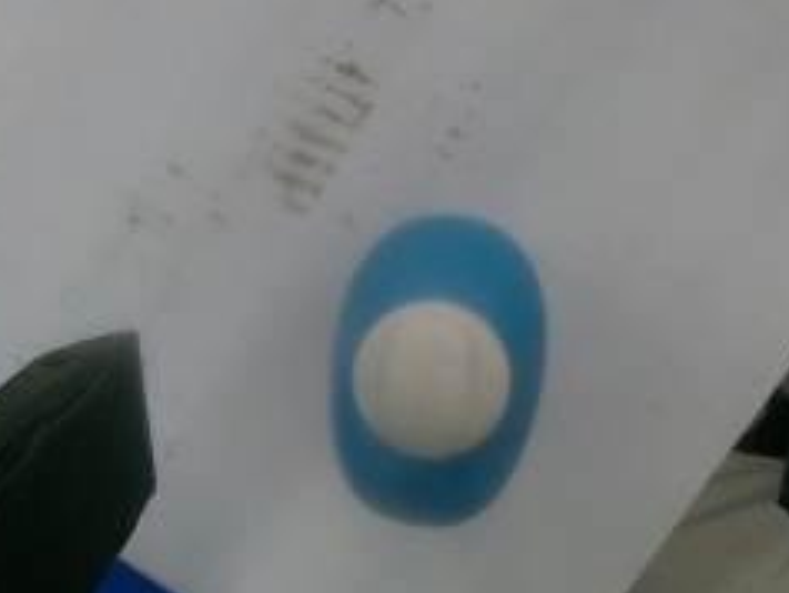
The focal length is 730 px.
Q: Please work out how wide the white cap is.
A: Roughly 1.3 in
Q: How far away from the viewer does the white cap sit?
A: Roughly 5.6 in
